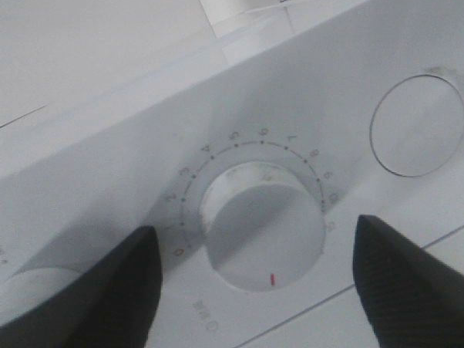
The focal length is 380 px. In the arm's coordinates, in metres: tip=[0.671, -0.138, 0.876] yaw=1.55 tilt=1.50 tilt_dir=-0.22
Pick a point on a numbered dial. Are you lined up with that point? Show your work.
Numbered dial: at (262, 224)
Where the gripper would land if lowered straight down: (290, 235)
Gap right in the picture: about -0.008 m
Gap up in the picture: about 0.007 m
Picture right, in the arm's axes = (cos(yaw), sin(yaw)) = (cos(1.55), sin(1.55)) = (0.021, 1.000)
Picture up, in the arm's axes = (-sin(yaw), cos(yaw)) = (-1.000, 0.021)
Move = gap right * picture right + gap up * picture up = -0.008 * (0.021, 1.000) + 0.007 * (-1.000, 0.021) = (-0.007, -0.008) m
Goal = tip + move = (0.671, -0.138) + (-0.007, -0.008) = (0.664, -0.146) m
Distance to move = sqrt((-0.007)^2 + (-0.008)^2) = 0.011 m
Lined up (within 0.02 m)? 0.011 < 0.02, so yes
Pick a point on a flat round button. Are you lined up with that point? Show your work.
Flat round button: at (418, 125)
Where the gripper would land if lowered straight down: (290, 235)
Gap right in the picture: about -0.016 m (as if seen from straight overhead; perspective puts the point's pixel right of the landing spot)
Gap up in the picture: about -0.014 m (as if seen from straight overhead; perspective puts the point's pixel above the landing spot)
Picture right, in the arm's axes = (cos(yaw), sin(yaw)) = (cos(1.55), sin(1.55)) = (0.021, 1.000)
Picture up, in the arm's axes = (-sin(yaw), cos(yaw)) = (-1.000, 0.021)
Move = gap right * picture right + gap up * picture up = -0.016 * (0.021, 1.000) + (-0.014) * (-1.000, 0.021) = (0.014, -0.016) m
Goal = tip + move = (0.671, -0.138) + (0.014, -0.016) = (0.685, -0.154) m
Distance to move = sqrt(0.014^2 + (-0.016)^2) = 0.021 m
Lined up (within 0.02 m)? 0.021 >= 0.02, so no
